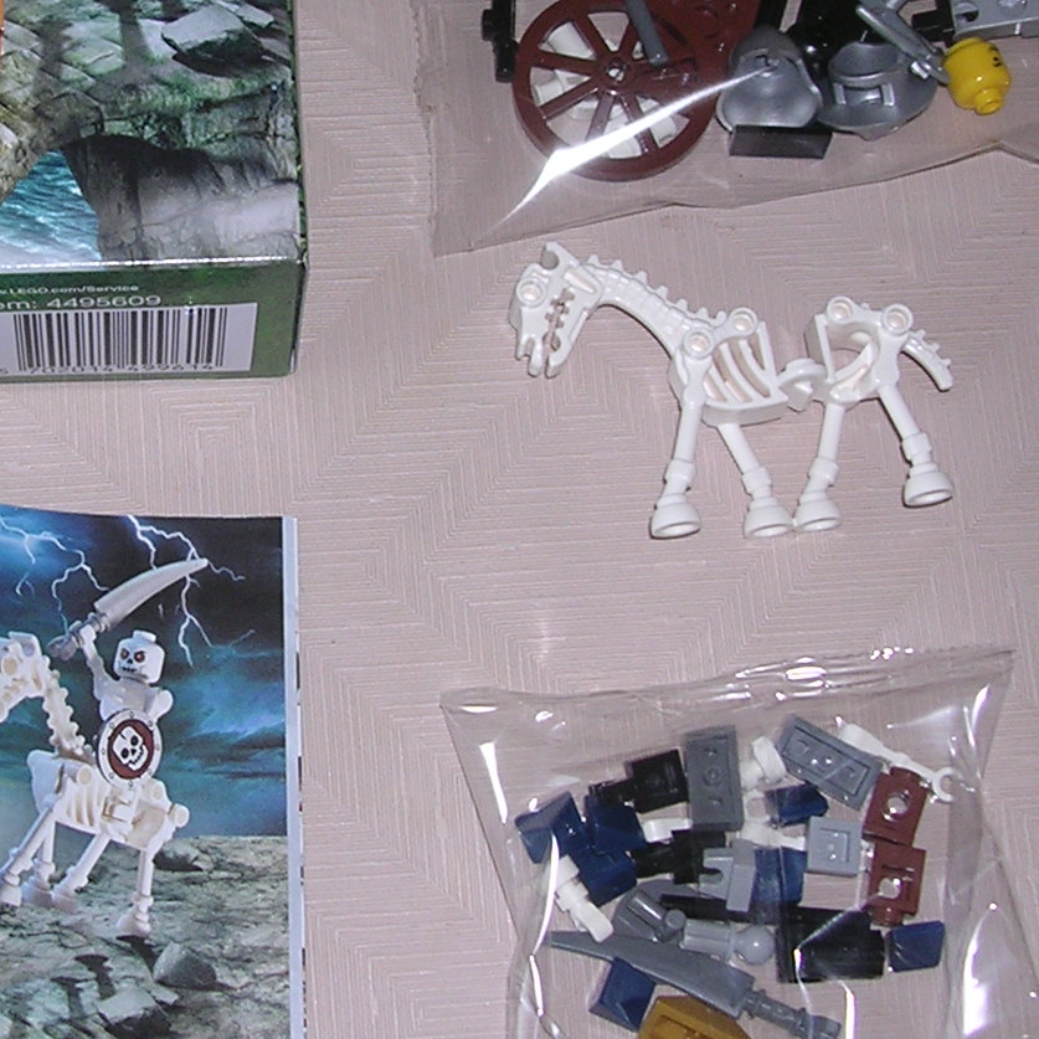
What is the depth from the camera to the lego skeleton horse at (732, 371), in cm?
43.8
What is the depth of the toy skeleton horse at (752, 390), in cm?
43.8
